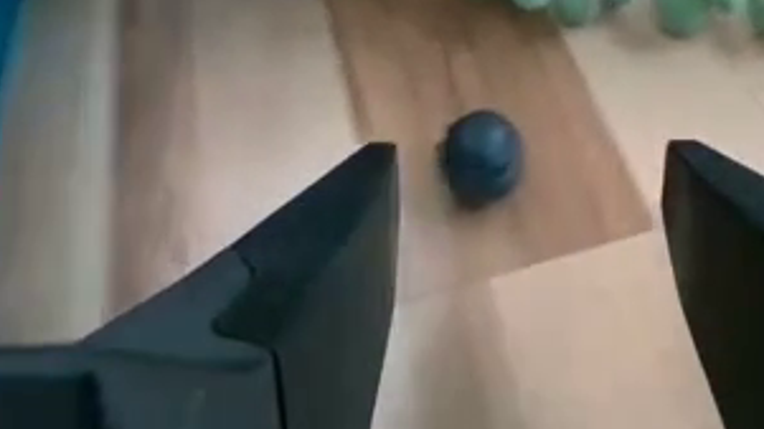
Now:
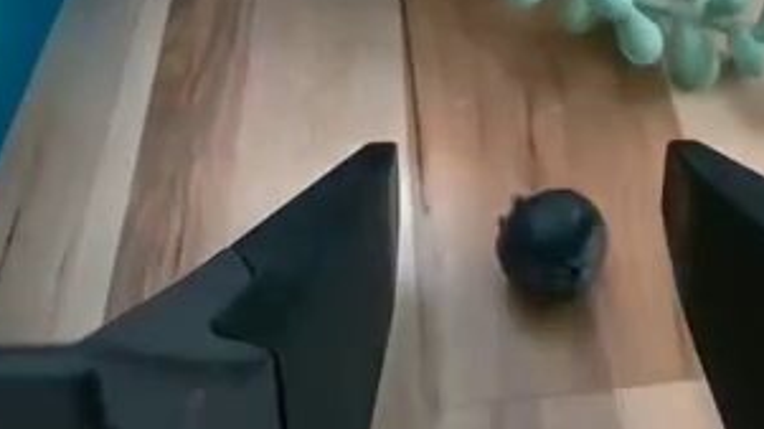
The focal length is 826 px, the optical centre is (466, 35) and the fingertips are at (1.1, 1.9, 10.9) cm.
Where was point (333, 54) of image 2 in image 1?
[270, 40]
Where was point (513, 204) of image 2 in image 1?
[446, 132]
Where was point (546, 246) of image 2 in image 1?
[478, 161]
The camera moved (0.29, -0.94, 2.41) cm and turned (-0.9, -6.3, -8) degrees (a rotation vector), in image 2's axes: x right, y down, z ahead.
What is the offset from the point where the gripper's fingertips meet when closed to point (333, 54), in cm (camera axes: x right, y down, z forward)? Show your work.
Match in image 1: (270, 40)
Lens distortion: small
Without the rotation = (270, 40) rotated by (0.9, 6.3, 8) degrees = (366, 7)
Shift in y = 7 - 54 = -47 px
Pixels from centre = 7 - 35 = -28 px
Depth = (focal length × move down - pixels from centre × move ahead) / shift = (826 × (-0.94) - (-28) × 2.41) / (-47) = (-776.44 - (-67.48)) / (-47) = -708.96 / (-47) = 15.1 cm
Right of the camera = (x - centre x) × depth / focal length = (333 - 466) × 15.1 / 826 = -2.4 cm
Down from the camera = (y - centre y) × depth / focal length = (54 - 35) × 15.1 / 826 = 0.3 cm
From the fingertips = (right, down, depth) - fingertips = (-2.4, 0.3, 15.1) - (1.1, 1.9, 10.9) = (-3.5, -1.6, 4.2) cm
Is that point where the fingertips would close? no
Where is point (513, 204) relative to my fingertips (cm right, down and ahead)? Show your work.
Match in image 1: (446, 132)
Lens distortion: small
Without the rotation = (446, 132) rotated by (0.9, 6.3, 8) degrees = (524, 122)
Shift in y = 122 - 204 = -82 px
Pixels from centre = 122 - 35 = 87 px
Depth = (focal length × move down - pixels from centre × move ahead) / shift = (826 × (-0.94) - 87 × 2.41) / (-82) = (-776.44 - 209.67) / (-82) = -986.11 / (-82) = 12.0 cm
Right of the camera = (x - centre x) × depth / focal length = (513 - 466) × 12.0 / 826 = 0.7 cm
Down from the camera = (y - centre y) × depth / focal length = (204 - 35) × 12.0 / 826 = 2.5 cm
From the fingertips = (right, down, depth) - fingertips = (0.7, 2.5, 12.0) - (1.1, 1.9, 10.9) = (-0.4, 0.6, 1.1) cm
Is that point where the fingertips would close? maybe
